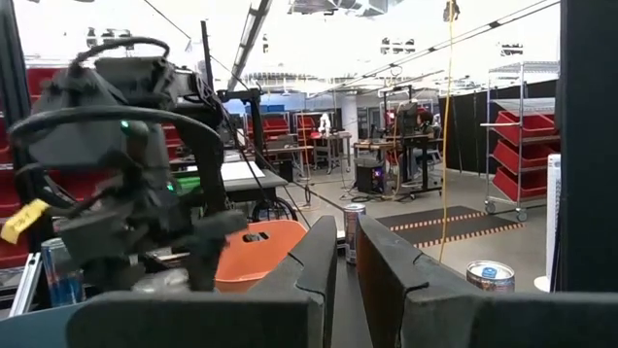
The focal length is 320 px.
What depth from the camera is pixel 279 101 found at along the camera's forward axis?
18.437ft

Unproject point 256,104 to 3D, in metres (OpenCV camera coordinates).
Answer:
(-0.281, -0.369, 1.683)

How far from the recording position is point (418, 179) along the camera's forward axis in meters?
5.663

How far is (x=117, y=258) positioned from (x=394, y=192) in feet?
17.409

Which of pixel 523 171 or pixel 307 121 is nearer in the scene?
pixel 523 171

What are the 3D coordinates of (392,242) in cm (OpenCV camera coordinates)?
(2.2, 1.8, 8.1)

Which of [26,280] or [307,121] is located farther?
[307,121]

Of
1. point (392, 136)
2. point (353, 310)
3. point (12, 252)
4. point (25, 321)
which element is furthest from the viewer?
point (392, 136)

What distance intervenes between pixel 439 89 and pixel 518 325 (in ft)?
20.556

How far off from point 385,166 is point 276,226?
195.15 inches

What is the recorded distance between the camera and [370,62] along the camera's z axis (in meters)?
5.504

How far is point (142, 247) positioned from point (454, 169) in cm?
632.2

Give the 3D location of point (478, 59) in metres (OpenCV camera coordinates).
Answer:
(2.779, -1.871, 5.104)

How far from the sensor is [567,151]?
106.6 centimetres

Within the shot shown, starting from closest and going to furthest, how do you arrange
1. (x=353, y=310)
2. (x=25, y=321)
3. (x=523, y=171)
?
(x=25, y=321), (x=353, y=310), (x=523, y=171)

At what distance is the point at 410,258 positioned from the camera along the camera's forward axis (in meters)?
0.072

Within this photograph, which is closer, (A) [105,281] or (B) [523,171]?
(A) [105,281]

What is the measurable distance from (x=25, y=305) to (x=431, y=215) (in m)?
4.285

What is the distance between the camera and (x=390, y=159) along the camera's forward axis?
558.4 cm

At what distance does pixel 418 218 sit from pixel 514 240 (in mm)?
1181

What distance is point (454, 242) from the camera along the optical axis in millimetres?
3295

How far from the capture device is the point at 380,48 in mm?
5438

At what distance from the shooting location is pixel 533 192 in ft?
13.155
